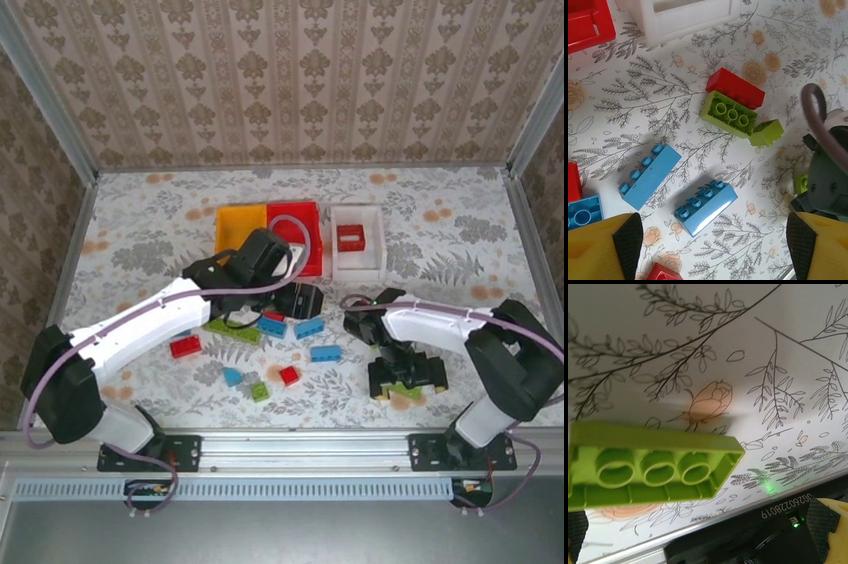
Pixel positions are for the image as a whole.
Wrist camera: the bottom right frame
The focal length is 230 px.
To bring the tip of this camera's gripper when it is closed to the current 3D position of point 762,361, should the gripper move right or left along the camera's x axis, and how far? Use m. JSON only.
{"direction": "right", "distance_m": 0.025}

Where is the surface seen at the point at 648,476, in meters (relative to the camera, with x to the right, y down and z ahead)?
(-0.023, 0.020, 0.085)

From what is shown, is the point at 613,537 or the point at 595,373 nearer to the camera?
the point at 595,373

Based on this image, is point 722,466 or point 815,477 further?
point 815,477

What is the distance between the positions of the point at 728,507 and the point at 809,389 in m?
0.092

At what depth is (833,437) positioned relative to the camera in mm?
150

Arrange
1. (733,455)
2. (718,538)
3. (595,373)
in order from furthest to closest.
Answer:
(718,538) → (733,455) → (595,373)

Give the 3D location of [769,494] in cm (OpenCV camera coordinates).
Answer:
(4.4, 5.1, 16.7)

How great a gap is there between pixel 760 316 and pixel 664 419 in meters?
0.048

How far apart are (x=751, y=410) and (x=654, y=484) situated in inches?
2.03

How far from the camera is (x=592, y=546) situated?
12.0 centimetres

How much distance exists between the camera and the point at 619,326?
0.059 m

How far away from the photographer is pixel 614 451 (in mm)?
75

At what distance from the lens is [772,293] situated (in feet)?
0.232

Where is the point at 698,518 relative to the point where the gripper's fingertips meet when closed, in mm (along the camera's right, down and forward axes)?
(-2, 26, 55)

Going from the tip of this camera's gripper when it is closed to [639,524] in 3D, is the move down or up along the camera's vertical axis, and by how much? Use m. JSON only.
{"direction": "down", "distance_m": 0.020}

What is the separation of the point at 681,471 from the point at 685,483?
1.3cm

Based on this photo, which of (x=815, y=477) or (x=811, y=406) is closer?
(x=811, y=406)

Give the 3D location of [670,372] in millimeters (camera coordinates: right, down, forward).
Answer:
(-12, -17, 74)

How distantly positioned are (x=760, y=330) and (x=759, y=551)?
0.543 ft

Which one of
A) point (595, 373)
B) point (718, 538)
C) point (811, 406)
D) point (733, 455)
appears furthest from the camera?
point (718, 538)

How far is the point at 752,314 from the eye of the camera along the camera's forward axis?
0.072 m

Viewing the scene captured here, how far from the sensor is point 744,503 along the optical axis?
160 mm

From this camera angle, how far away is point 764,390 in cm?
9.7

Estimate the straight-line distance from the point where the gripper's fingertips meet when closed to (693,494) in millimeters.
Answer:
9

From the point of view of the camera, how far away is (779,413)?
11.1cm
